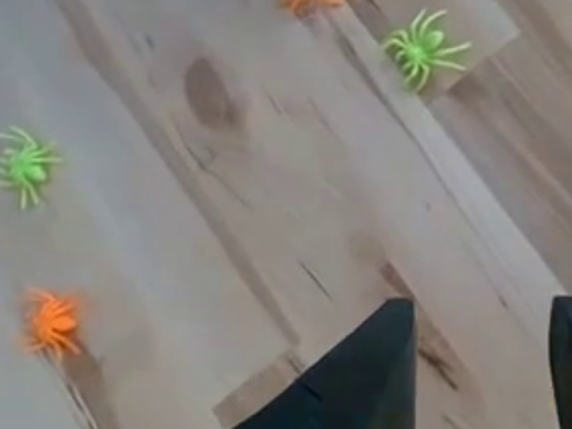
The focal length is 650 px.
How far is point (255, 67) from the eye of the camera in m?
0.26

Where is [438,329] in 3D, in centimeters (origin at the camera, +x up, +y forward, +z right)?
(-4.1, 22.6, 5.4)

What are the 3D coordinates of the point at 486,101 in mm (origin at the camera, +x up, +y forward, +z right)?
(41, 226, 72)

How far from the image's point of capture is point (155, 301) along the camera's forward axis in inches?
10.63

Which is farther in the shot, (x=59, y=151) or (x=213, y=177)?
(x=59, y=151)

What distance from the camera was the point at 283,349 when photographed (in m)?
0.25

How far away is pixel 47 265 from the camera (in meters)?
0.29

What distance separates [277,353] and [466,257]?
3.12 inches

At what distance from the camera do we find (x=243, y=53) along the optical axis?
0.872ft

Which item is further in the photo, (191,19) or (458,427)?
(191,19)

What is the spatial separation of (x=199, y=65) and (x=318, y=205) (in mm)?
77

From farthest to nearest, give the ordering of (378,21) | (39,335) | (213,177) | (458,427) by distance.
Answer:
(39,335), (213,177), (378,21), (458,427)

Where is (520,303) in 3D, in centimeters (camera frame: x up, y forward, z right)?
(-3.1, 21.5, 8.1)

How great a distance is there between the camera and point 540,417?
8.24 inches

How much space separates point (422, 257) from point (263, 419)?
171 mm

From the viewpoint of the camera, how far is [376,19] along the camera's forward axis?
24.6cm

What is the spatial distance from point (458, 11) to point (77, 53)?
161 millimetres

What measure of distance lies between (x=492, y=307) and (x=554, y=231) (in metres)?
0.04

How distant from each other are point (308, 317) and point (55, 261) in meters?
0.11

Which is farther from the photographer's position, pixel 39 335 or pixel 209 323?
pixel 39 335

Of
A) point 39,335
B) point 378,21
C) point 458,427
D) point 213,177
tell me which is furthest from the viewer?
point 39,335

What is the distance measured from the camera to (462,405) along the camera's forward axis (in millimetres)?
220

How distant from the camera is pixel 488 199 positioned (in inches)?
8.78
